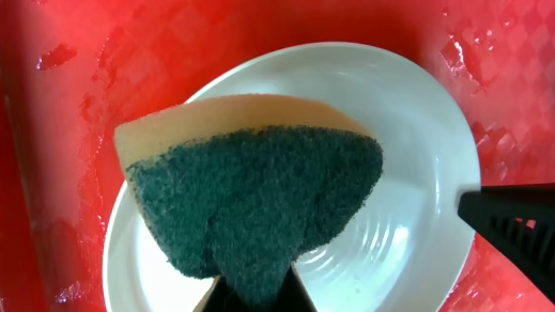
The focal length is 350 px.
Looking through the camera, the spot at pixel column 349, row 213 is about 0.09 m away.
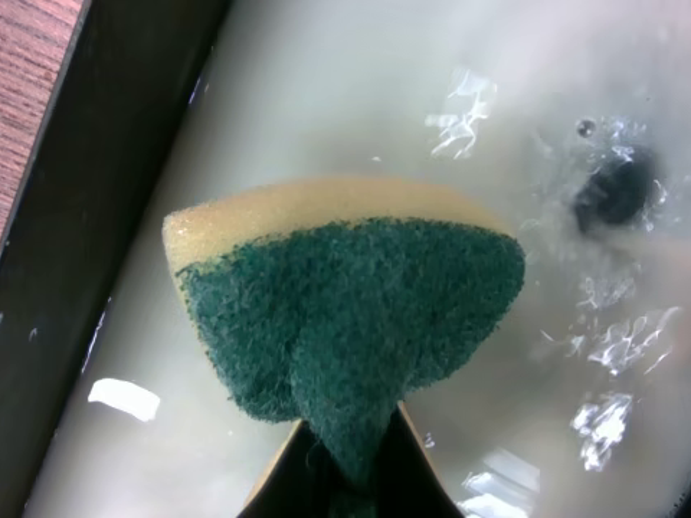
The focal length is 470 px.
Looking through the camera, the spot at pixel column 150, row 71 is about 0.09 m away.
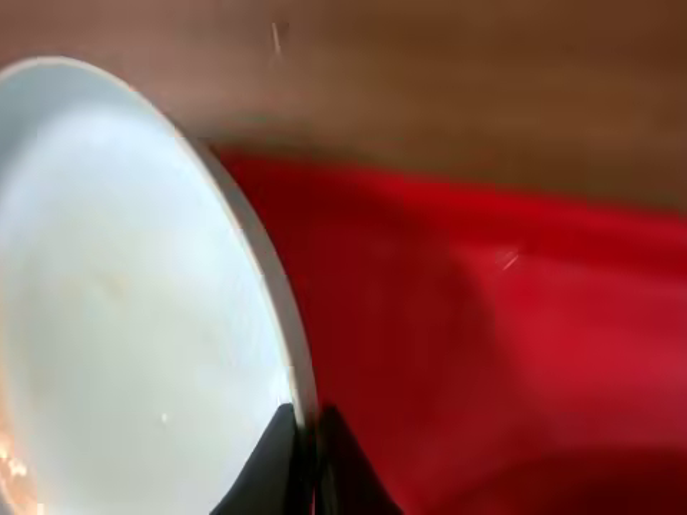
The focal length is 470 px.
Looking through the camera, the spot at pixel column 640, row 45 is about 0.11 m away.
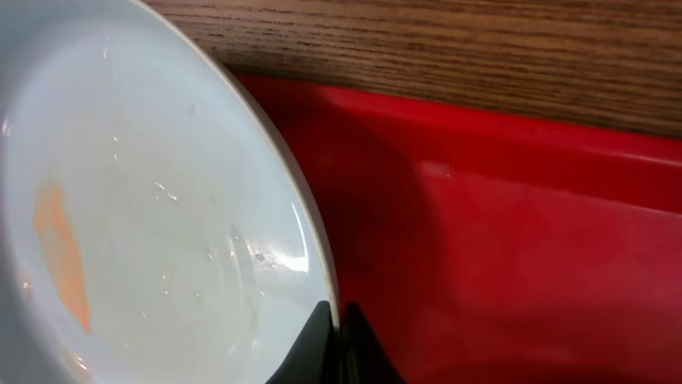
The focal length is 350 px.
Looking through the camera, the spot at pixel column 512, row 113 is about 0.09 m away.
